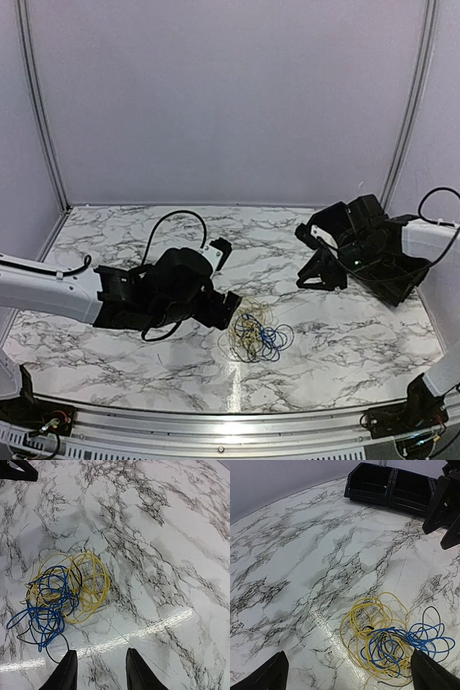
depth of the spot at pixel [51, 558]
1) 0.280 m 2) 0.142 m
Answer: 1)
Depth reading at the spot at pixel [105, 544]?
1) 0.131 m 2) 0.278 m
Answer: 2)
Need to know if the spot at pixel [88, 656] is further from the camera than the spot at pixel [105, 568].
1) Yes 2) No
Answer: 2)
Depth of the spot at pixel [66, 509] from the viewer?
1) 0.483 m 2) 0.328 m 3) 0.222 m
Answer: 2)
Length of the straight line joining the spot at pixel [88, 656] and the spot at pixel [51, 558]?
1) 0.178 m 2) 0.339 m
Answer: 1)
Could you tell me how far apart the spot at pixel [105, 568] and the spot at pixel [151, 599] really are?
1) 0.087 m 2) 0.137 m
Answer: 1)
